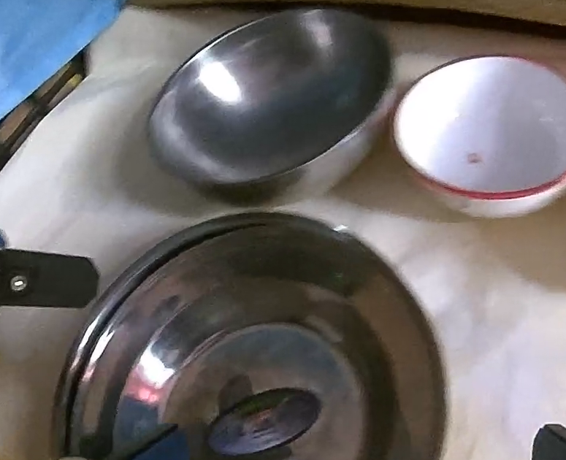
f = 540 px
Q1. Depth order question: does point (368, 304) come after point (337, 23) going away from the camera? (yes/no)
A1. no

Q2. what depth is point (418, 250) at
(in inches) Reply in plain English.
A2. The camera is separated from point (418, 250) by 9.1 in.

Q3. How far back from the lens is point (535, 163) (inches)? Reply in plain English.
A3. Looking through the camera, point (535, 163) is about 8.9 in away.

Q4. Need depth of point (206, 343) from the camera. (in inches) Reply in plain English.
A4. The range from the camera to point (206, 343) is 9.2 in.

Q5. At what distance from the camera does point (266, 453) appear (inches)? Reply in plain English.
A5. The z-distance from the camera to point (266, 453) is 7.8 in.

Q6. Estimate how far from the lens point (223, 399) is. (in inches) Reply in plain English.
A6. The estimated depth of point (223, 399) from the camera is 8.6 in.

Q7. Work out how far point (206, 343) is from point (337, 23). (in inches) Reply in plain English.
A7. The vector from point (206, 343) to point (337, 23) has a length of 6.7 in.

